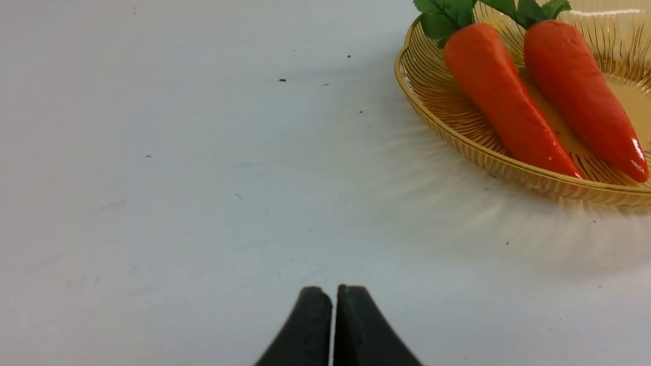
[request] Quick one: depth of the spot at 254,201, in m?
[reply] Looks like 0.318 m.
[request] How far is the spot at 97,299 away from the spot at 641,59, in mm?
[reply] About 393 mm.
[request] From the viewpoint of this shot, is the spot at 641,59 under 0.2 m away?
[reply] No.
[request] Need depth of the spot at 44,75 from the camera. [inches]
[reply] Somewhere near 16.9 in.
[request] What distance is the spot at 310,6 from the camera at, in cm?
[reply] Close to 52.5 cm.
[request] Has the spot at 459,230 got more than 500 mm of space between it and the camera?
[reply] No.
